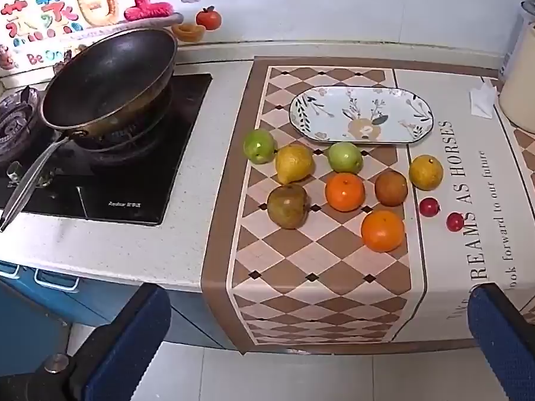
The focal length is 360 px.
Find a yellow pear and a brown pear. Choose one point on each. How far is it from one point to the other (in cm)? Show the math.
Yellow pear: at (294, 163), depth ≈ 57.7 cm
Brown pear: at (288, 205), depth ≈ 52.3 cm
Offset in the image plane ≈ 6.2 cm
Depth offset = 57.7 - 52.3 = 5.4 cm
Total distance = √(offset in the image plane² + depth offset²) = √(6.2² + 5.4²) = 8.2 cm
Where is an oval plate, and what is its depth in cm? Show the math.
Location: (361, 115)
Opposite edges: (288, 113), (433, 117)
Size in the image = √((433 - 288)² + (117 - 113)²) = 145 px
Actual size ≈ 28.0 cm
Depth = focal length × actual size / size in the image = 360 × 28.0 / 145 = 69.5 cm
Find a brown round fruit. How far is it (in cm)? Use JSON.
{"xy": [390, 187], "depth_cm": 55.5}
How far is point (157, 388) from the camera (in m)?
1.034
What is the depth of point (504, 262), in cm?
51.3
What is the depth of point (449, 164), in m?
0.633
